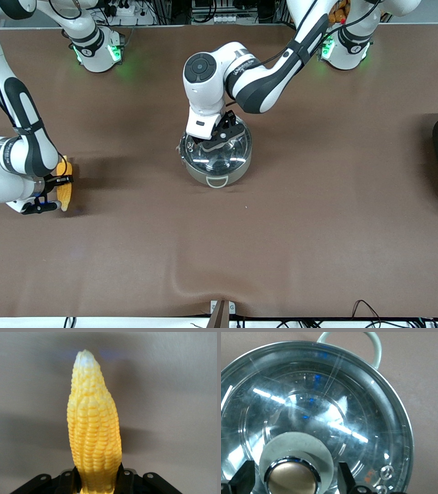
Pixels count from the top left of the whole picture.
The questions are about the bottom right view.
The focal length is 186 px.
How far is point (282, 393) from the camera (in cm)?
23.5
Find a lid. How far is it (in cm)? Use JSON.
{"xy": [297, 398], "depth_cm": 24.6}
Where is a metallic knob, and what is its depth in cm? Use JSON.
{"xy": [292, 480], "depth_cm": 14.2}
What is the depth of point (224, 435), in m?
0.224
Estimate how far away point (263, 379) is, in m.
0.213
